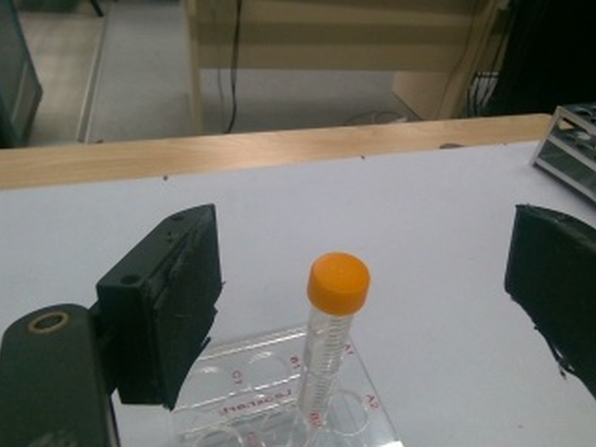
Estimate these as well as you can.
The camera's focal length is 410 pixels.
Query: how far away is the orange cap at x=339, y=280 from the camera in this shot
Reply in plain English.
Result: The estimated depth of the orange cap at x=339, y=280 from the camera is 136 mm.
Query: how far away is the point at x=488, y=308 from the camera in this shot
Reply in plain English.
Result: The estimated depth of the point at x=488, y=308 from the camera is 288 mm.
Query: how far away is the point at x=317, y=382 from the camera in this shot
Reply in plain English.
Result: The estimated depth of the point at x=317, y=382 from the camera is 161 mm.
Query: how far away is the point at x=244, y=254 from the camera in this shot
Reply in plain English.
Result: The estimated depth of the point at x=244, y=254 from the camera is 307 mm.
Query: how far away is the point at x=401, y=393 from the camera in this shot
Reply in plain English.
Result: The estimated depth of the point at x=401, y=393 from the camera is 233 mm.
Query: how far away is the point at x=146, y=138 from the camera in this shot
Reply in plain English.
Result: The estimated depth of the point at x=146, y=138 from the camera is 1706 mm.
